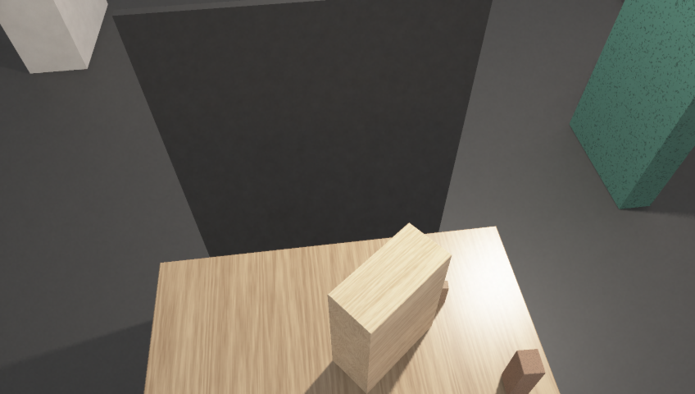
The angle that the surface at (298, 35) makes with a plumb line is 0°.
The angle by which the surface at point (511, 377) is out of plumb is 0°.
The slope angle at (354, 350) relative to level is 90°.
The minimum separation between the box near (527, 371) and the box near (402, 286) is 5.5 inches.
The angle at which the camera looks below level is 51°.
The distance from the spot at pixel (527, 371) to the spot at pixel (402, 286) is 9.5 inches.
